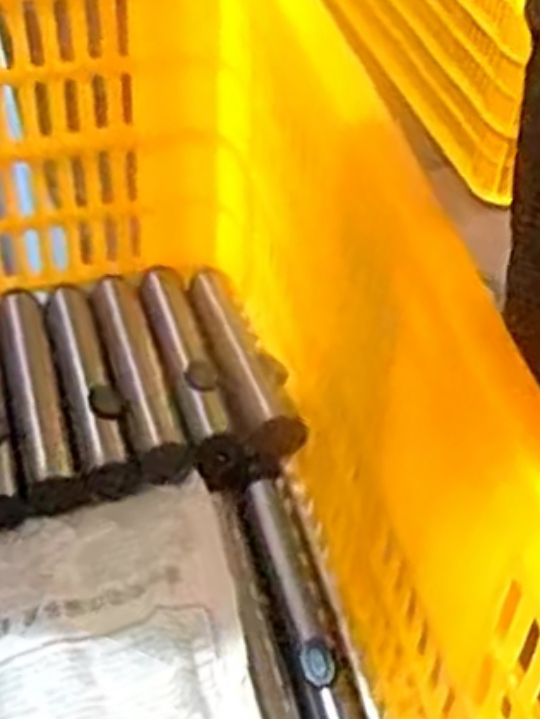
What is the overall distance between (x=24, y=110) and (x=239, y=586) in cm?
25.5

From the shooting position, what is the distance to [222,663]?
0.49 metres

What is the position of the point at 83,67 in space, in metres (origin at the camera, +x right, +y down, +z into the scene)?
(-0.090, -0.141, 0.568)

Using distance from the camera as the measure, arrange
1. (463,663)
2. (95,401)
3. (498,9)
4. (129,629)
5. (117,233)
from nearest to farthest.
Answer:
1. (463,663)
2. (129,629)
3. (95,401)
4. (117,233)
5. (498,9)

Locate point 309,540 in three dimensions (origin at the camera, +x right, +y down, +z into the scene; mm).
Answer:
(19, 87, 553)

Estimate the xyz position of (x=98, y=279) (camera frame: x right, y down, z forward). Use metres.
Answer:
(-0.097, -0.045, 0.660)

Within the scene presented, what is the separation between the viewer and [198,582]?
0.52 meters

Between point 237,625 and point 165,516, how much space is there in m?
0.07

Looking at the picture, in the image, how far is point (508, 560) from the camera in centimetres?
34.0

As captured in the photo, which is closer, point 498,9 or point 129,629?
point 129,629

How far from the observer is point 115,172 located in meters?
0.62

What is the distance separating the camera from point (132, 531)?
541mm

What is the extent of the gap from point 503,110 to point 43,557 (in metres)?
0.92

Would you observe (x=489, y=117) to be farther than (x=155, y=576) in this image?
Yes

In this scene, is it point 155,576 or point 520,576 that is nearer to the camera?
point 520,576

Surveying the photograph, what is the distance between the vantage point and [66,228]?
2.072 ft

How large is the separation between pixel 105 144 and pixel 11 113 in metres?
0.05

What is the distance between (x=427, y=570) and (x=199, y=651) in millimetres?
127

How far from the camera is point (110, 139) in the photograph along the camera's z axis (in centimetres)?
60.1

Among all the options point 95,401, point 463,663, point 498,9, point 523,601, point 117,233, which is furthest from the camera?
point 498,9

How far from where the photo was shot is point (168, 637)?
50.4 centimetres

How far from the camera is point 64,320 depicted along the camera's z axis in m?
0.63
